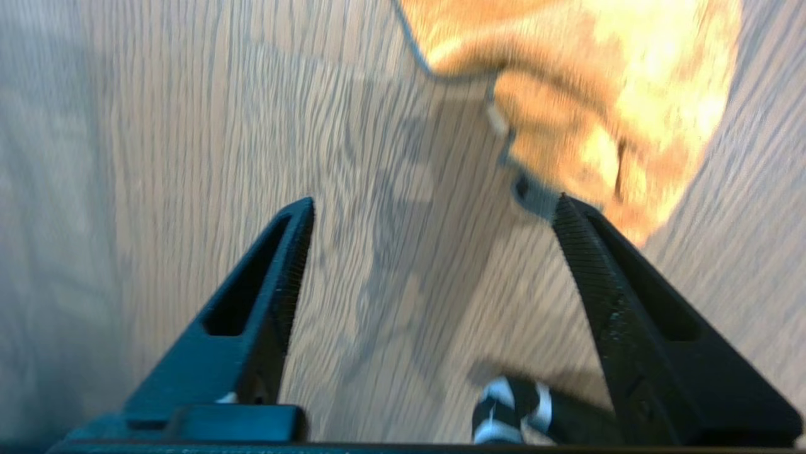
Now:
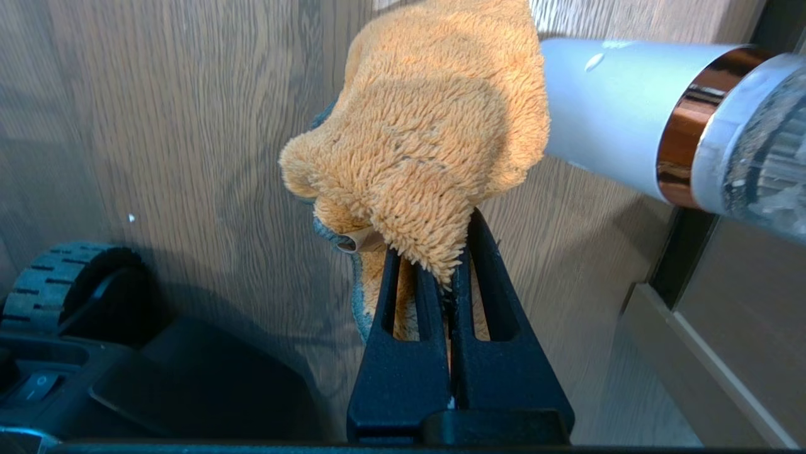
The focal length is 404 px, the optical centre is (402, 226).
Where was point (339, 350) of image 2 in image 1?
out of view
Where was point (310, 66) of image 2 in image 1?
[361, 339]
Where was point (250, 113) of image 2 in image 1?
[289, 358]
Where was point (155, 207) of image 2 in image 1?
hidden
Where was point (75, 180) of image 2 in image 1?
[110, 354]
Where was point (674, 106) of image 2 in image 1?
out of view
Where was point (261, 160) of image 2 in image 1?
[291, 396]
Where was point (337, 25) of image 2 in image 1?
[399, 314]
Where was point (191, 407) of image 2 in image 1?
out of view
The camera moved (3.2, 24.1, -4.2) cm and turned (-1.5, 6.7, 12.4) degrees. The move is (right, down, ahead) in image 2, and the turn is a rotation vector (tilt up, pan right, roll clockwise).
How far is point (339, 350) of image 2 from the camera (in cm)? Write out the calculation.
Same point in image 1: out of view, so can't triangulate
Estimated depth ≈ 51.9 cm
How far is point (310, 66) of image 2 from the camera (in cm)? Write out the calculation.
Same point in image 1: (361, 339)
Lens distortion: small
Corrected for the turn = (361, 339) rotated by (1.5, -6.7, -12.4) degrees = (338, 341)
Shift in y = 341 − 66 = 275 px
Pixels from centre = 341 − 226 = 115 px
Depth = (focal length × move down − pixels from centre × move ahead) / shift = (404 × 24.1 − 115 × (-4.2)) / 275 = (9736.4 − (-483)) / 275 = 10219.4 / 275 = 37.2 cm
